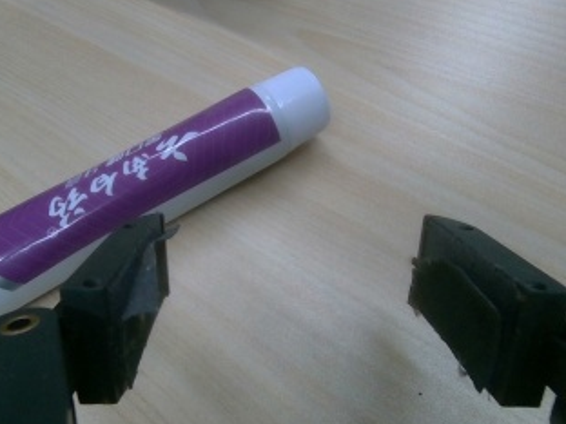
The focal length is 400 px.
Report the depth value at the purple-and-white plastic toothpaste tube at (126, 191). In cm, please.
13 cm.
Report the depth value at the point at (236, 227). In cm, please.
15 cm.
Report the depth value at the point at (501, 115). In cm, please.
18 cm.
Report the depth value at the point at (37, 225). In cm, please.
13 cm.
